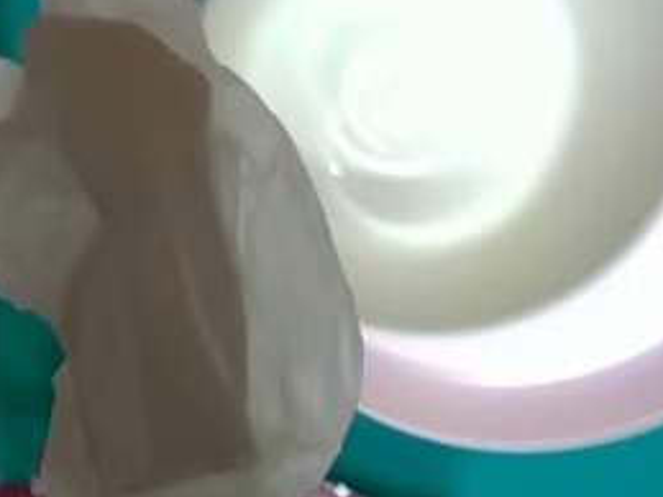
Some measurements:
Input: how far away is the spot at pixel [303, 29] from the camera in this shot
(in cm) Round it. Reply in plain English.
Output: Measured from the camera, the spot at pixel [303, 29] is 24 cm away.
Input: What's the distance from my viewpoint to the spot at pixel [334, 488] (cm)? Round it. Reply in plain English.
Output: Seen from the camera, the spot at pixel [334, 488] lies at a depth of 25 cm.
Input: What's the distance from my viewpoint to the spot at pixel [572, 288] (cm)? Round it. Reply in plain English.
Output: The spot at pixel [572, 288] lies at roughly 21 cm from the camera.
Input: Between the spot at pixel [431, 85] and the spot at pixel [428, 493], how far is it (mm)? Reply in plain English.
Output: Taking depth into account, the spot at pixel [428, 493] and the spot at pixel [431, 85] are 126 mm apart.
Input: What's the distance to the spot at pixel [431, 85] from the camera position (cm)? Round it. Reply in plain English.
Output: The spot at pixel [431, 85] is at a depth of 24 cm.
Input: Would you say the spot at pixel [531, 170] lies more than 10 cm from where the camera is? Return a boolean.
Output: True
